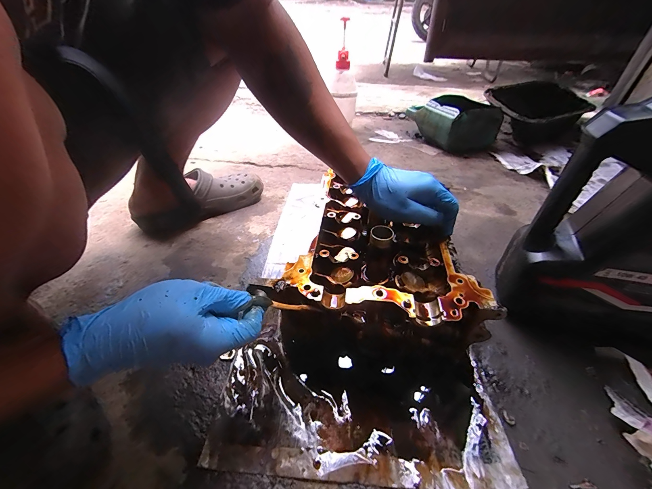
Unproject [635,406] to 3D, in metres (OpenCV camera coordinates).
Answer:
(0.351, 0.184, 0.314)

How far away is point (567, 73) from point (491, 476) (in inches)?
89.04

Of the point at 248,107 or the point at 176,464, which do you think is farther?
the point at 248,107

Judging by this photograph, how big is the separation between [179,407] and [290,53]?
16.65 inches

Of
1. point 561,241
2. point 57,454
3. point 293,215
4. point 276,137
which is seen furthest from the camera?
point 276,137

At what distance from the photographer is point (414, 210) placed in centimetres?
32.5

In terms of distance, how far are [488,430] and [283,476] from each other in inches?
8.60

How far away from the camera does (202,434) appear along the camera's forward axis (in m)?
0.301

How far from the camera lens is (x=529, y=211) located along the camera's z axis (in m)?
0.603

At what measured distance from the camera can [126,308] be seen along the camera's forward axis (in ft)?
0.693

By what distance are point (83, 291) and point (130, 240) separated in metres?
0.127

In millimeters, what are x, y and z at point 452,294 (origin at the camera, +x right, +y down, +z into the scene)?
(138, 55, 302)

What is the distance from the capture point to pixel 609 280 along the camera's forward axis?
317 millimetres

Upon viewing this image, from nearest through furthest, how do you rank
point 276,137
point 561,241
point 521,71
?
point 561,241
point 276,137
point 521,71

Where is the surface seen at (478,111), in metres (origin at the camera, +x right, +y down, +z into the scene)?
(0.466, -0.406, 0.846)

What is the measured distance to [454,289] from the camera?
1.006ft

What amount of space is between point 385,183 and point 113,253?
0.513 m

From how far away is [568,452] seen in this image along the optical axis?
290 millimetres

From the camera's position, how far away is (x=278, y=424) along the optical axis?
1.012 feet

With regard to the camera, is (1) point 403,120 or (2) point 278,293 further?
(1) point 403,120

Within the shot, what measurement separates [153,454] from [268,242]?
0.344 m

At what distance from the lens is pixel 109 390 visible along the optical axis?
0.333 meters

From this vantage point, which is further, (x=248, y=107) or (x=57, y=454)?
(x=248, y=107)
